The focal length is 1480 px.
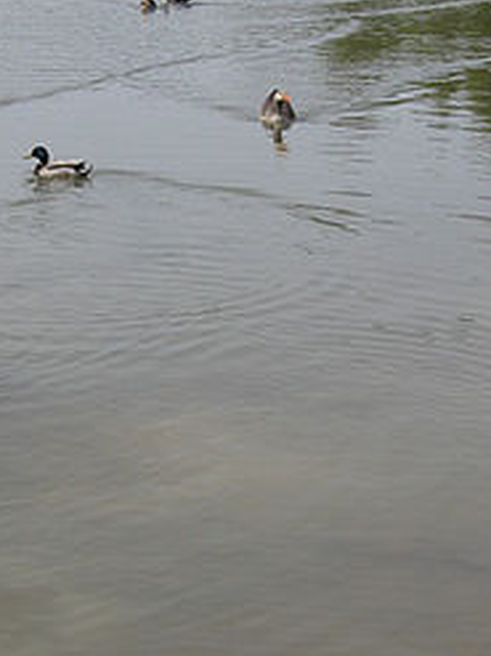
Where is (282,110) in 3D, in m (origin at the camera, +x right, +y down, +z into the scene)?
(0.63, -3.75, 25.57)

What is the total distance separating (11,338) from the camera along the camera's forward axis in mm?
14046

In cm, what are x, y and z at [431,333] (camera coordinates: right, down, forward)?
(178, 5, 1436)

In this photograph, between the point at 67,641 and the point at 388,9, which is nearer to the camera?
the point at 67,641

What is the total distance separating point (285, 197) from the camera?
2035 cm

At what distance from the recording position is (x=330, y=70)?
33782 mm

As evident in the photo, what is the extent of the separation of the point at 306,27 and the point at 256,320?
2831cm

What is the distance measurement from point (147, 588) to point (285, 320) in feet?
19.4

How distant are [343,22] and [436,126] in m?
17.5

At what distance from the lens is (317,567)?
374 inches

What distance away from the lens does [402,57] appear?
118 ft

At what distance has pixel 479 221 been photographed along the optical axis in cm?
1910

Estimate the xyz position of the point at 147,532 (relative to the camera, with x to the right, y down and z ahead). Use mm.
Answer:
(-662, 1375, 9964)

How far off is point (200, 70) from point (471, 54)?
7.21m

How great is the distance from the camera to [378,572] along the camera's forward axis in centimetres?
943

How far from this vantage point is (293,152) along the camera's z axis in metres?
23.8

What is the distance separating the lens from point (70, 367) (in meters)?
13.2

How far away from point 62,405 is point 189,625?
12.7 feet

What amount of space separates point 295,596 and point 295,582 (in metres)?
0.20
